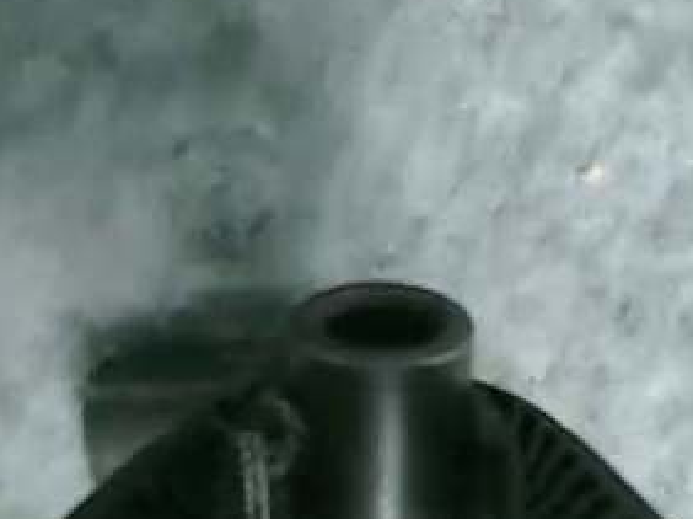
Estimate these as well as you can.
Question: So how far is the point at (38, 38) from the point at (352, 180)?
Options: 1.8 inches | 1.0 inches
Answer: 1.8 inches

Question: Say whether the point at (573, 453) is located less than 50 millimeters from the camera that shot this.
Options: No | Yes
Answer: No

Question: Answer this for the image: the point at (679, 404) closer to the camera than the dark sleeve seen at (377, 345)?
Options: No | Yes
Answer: No

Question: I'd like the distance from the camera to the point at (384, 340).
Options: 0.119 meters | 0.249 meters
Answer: 0.119 meters

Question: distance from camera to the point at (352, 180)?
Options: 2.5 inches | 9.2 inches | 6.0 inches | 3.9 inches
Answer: 6.0 inches

